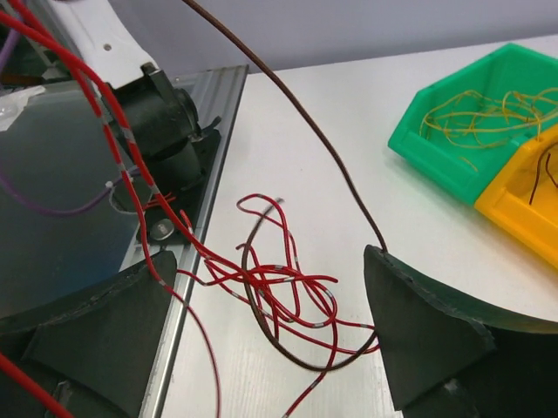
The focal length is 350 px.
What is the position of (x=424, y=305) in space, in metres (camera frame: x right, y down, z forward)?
(0.036, 0.024, 0.087)

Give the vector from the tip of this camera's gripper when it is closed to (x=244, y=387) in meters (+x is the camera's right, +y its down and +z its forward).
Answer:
(-0.025, 0.129, 0.138)

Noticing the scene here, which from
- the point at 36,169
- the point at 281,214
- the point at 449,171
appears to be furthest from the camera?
the point at 36,169

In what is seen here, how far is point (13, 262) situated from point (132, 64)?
29.2cm

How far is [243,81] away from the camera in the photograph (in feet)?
1.967

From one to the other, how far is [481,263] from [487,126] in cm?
19.7

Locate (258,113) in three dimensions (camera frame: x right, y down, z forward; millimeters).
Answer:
(-34, -152, 535)

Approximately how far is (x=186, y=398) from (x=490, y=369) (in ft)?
0.953

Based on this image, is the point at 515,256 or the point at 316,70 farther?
the point at 316,70

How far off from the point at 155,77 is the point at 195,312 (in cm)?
23.6

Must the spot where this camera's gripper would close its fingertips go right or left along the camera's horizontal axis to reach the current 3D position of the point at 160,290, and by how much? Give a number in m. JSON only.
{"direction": "left", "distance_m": 0.040}

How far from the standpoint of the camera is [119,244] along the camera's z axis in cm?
41.0

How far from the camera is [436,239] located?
0.343m

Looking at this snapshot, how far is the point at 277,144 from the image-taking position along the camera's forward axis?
48.0 cm

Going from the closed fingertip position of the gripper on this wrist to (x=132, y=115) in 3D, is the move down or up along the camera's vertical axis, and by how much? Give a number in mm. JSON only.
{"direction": "up", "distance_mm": 113}

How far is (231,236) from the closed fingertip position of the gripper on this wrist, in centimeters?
24.8

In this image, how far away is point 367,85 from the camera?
1.741 feet

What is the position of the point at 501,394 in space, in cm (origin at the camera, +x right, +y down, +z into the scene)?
(3.9, 3.2, 6.0)

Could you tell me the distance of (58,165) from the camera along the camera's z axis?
532 millimetres

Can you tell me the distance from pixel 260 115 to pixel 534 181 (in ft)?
1.194

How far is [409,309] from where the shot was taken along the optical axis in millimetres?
97

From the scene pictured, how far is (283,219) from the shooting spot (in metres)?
0.389

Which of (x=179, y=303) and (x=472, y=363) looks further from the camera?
(x=179, y=303)

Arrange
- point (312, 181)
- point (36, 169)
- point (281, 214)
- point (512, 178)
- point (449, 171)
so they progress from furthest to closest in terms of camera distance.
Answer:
point (36, 169)
point (312, 181)
point (281, 214)
point (449, 171)
point (512, 178)

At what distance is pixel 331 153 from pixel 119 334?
1.247 ft

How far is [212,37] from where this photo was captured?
594 millimetres

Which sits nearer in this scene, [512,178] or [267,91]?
[512,178]
